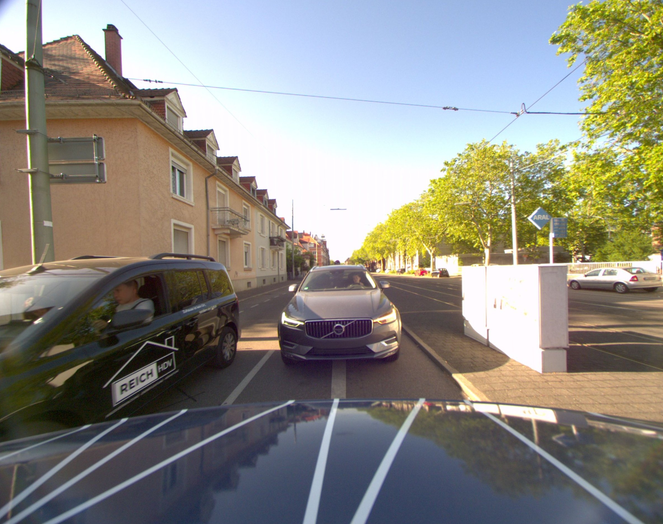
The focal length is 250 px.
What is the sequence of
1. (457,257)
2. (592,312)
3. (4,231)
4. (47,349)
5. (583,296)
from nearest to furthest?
(47,349) → (592,312) → (4,231) → (583,296) → (457,257)

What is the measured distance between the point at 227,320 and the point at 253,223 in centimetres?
1885

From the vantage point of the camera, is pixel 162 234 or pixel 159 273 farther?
pixel 162 234

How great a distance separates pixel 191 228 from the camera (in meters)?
12.8

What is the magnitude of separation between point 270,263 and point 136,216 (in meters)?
17.4

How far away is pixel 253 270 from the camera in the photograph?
2158cm

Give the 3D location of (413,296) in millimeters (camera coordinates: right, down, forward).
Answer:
(4338, 1846, 13170)

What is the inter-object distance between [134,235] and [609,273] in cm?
2362

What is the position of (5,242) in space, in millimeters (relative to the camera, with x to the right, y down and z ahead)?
(-11868, -682, 9528)

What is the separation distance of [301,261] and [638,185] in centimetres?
3351

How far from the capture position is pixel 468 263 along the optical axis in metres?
43.2

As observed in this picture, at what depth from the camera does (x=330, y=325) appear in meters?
3.43

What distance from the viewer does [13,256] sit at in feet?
31.3

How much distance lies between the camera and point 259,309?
447 inches

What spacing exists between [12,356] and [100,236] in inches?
382

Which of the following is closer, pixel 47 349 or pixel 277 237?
pixel 47 349

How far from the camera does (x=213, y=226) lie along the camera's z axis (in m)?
14.6

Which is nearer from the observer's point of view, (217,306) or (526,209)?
(217,306)

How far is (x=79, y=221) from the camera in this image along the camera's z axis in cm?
948

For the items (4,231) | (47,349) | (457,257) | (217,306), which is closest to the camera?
(47,349)

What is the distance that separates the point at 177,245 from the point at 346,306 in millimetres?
10881

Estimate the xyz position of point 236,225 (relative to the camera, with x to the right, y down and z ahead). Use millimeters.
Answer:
(-5865, -2224, 15972)

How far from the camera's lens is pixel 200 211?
13.6 meters
